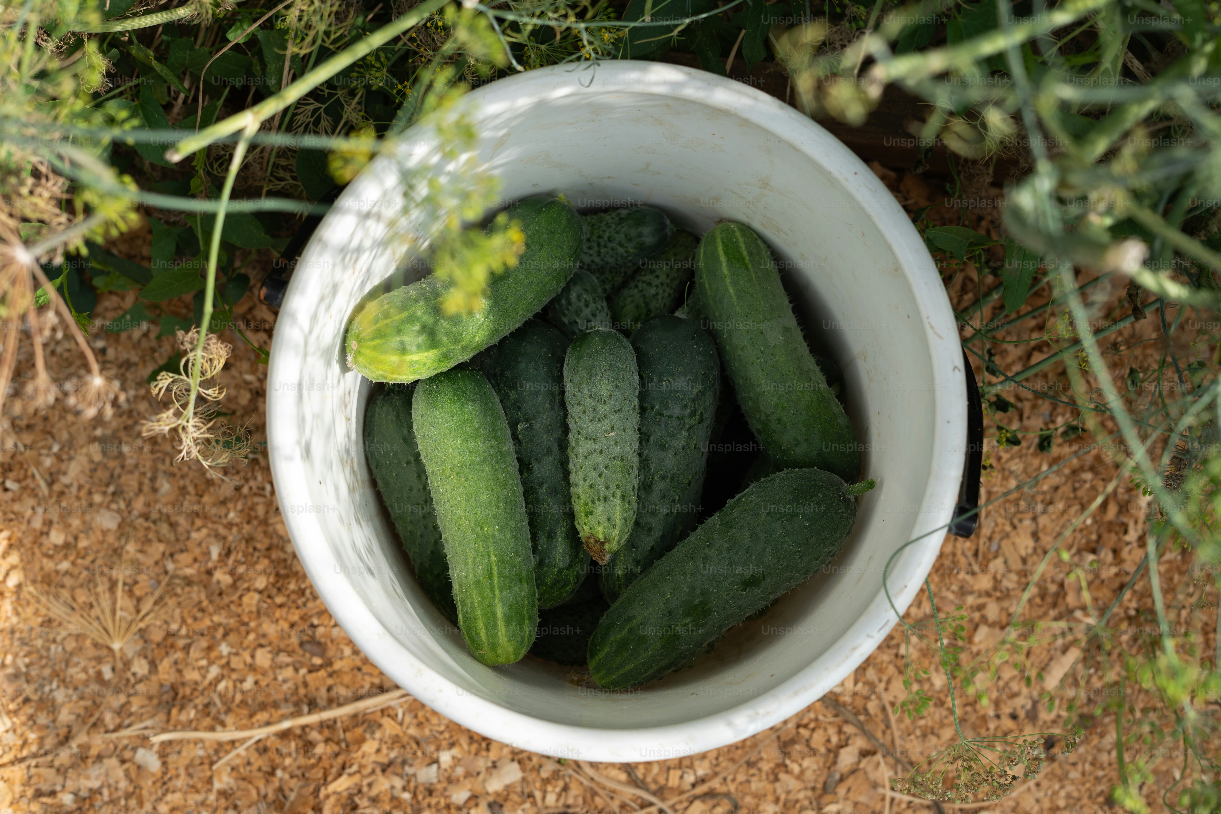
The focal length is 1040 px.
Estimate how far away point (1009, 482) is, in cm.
62.0
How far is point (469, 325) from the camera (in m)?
0.442
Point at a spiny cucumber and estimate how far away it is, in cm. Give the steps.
Location: (477, 511)
Edge pixels: (451, 370), (507, 663)
Size in the image = √((507 - 451)² + (663 - 370)²) = 298 px
Physical size ≈ 12.8 cm
Depth = focal length × physical size / size in the image = 1040 × 12.8 / 298 = 44.7 cm
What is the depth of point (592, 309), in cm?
49.5
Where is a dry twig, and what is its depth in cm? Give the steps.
Location: (293, 721)
Edge pixels: (152, 741), (410, 697)
Size in the image = √((410 - 152)² + (741 - 697)²) = 262 px
Physical size ≈ 15.1 cm
Depth = focal length × physical size / size in the image = 1040 × 15.1 / 262 = 59.9 cm
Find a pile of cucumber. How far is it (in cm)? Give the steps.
Location: (606, 441)
Edge pixels: (371, 400), (870, 488)
Size in the image = √((870 - 371)² + (488 - 400)²) = 507 px
Physical size ≈ 22.8 cm
Depth = focal length × physical size / size in the image = 1040 × 22.8 / 507 = 46.8 cm
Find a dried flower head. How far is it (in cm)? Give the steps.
Location: (198, 407)
Edge pixels: (183, 331), (211, 474)
Size in the image = √((211 - 183)² + (474 - 331)²) = 146 px
Physical size ≈ 6.7 cm
Depth = focal length × physical size / size in the image = 1040 × 6.7 / 146 = 47.7 cm
